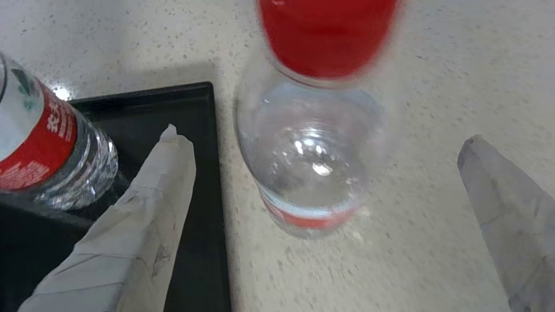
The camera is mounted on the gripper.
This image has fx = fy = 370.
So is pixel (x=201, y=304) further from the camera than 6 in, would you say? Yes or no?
yes
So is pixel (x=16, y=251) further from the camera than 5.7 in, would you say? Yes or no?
yes
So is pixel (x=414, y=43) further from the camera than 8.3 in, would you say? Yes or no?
yes
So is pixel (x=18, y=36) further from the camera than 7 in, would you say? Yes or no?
yes
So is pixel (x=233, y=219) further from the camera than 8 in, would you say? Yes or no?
yes
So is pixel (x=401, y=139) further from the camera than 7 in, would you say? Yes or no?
yes
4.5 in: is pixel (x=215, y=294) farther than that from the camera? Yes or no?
yes
